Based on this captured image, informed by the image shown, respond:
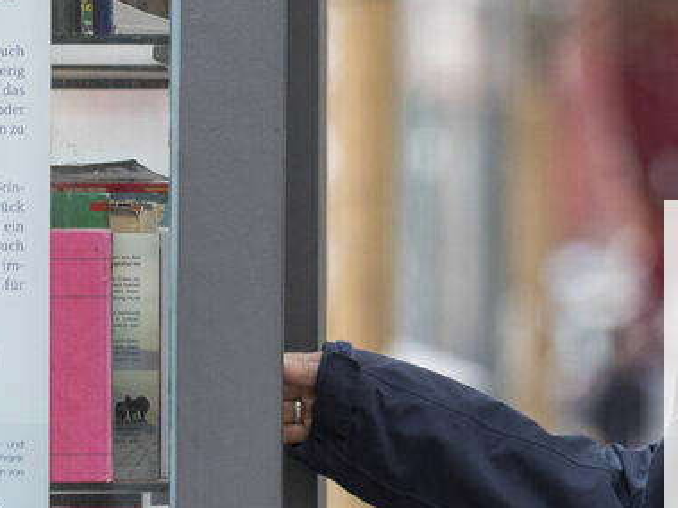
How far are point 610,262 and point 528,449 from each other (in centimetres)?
4754

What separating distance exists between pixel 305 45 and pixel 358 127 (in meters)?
10.4

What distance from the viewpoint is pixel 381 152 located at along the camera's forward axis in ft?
54.1

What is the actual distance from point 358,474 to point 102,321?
72cm

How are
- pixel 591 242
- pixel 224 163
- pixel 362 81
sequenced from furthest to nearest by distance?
1. pixel 591 242
2. pixel 362 81
3. pixel 224 163

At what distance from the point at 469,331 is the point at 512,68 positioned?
1794cm

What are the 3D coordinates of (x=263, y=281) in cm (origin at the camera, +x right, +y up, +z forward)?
(-9, -3, 574)

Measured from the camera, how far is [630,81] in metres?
25.8

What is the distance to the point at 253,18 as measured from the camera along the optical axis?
18.7 ft

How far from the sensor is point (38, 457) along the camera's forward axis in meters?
5.87

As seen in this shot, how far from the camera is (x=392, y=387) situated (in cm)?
649

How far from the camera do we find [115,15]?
586 cm

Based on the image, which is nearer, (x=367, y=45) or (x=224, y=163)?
(x=224, y=163)

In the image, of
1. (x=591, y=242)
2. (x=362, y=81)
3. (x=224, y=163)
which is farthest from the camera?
(x=591, y=242)

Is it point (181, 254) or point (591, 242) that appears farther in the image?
point (591, 242)

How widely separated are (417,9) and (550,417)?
5.88 metres

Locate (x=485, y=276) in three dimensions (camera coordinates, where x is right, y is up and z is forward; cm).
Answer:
(119, -18, 3805)

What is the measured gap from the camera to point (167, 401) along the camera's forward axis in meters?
5.84

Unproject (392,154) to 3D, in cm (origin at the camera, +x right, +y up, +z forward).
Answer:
(19, 35, 1664)

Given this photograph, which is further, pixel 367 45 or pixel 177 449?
pixel 367 45

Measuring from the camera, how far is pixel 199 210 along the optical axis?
5746mm

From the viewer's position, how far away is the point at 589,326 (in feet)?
156

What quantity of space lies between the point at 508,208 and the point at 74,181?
2771 centimetres
